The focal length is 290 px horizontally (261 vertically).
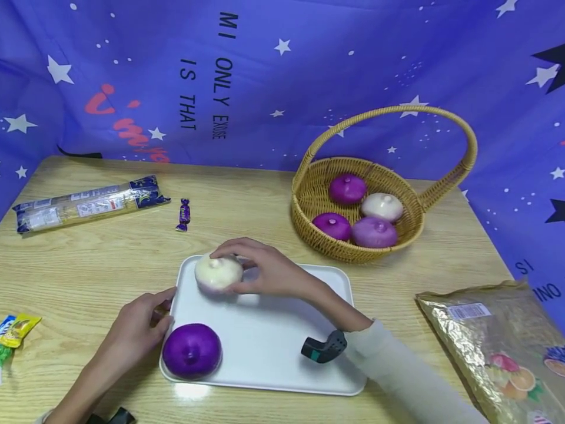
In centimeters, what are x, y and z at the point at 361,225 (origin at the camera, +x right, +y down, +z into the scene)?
(14.7, 2.9, 57.9)

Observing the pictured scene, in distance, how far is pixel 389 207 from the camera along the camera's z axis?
61.6cm

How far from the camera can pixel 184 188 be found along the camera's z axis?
2.045 ft

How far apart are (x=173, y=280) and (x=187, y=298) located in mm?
45

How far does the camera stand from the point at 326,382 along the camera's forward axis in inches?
17.06

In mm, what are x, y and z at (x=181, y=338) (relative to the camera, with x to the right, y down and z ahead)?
(-138, 192, 380)

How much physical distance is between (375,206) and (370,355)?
0.329 metres

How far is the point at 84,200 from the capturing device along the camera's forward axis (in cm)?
51.5

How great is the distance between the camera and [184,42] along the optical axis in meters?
0.412

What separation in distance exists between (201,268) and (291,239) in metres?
0.217

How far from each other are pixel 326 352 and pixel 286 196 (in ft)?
1.230

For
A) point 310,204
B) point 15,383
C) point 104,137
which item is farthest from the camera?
point 310,204

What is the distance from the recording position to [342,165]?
26.25 inches

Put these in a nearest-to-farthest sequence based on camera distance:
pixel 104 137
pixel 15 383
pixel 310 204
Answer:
pixel 15 383, pixel 104 137, pixel 310 204

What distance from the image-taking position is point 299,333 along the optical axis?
480 mm

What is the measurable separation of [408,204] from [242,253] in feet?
1.253

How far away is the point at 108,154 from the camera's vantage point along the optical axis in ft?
2.045

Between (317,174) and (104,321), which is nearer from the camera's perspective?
(104,321)

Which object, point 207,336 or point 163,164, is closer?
point 207,336

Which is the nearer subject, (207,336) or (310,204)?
(207,336)

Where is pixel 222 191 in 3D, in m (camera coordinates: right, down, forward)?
(-0.135, -0.051, 0.642)

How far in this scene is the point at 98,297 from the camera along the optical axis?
0.443 meters

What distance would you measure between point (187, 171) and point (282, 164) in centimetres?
22.4
